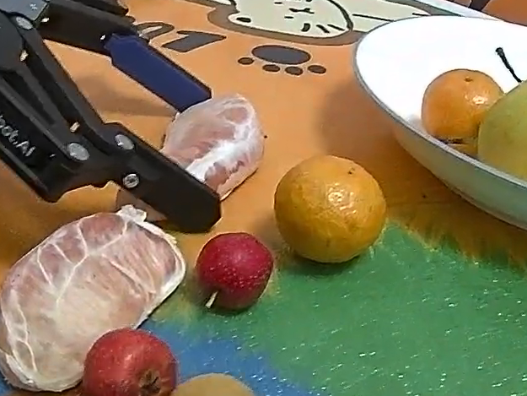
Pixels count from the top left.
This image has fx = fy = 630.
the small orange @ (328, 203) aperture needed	1.5in
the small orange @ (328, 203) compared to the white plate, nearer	the small orange
